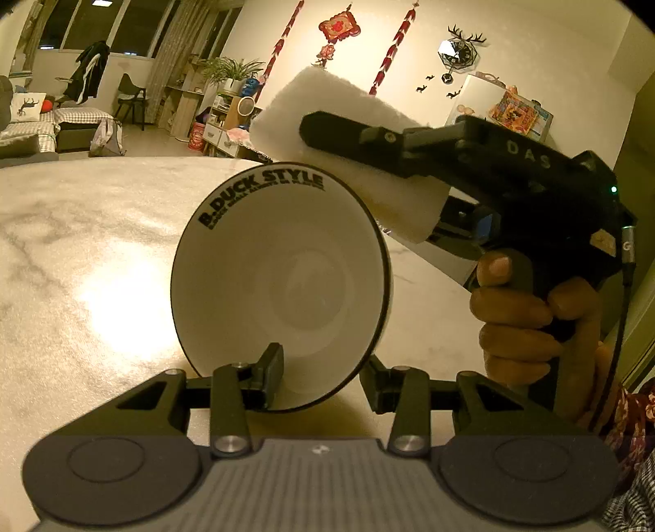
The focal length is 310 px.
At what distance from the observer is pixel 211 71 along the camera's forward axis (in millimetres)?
2929

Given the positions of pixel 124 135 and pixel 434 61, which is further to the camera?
pixel 124 135

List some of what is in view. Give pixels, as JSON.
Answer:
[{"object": "marble table", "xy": [81, 253]}, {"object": "white bowl", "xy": [282, 286]}, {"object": "sponge", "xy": [401, 199]}]

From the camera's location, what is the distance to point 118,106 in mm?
2956

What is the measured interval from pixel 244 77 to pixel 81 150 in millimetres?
1997

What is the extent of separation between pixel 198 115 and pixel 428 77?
108.78 inches

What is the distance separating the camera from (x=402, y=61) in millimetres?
2185

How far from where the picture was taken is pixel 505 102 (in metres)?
1.802

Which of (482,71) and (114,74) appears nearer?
(482,71)

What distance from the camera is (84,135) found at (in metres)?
1.993

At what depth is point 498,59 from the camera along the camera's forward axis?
5.722ft

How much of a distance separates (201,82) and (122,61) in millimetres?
1279

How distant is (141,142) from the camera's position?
284.9 cm

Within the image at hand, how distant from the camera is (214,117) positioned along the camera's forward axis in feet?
9.979

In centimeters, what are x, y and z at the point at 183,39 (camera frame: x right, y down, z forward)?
(-195.4, -357.8, 302.9)

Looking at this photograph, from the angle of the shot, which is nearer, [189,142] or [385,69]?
[385,69]

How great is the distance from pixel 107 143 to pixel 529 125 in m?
3.674

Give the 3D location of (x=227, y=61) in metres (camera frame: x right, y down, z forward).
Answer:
(-1.112, -2.758, 2.895)
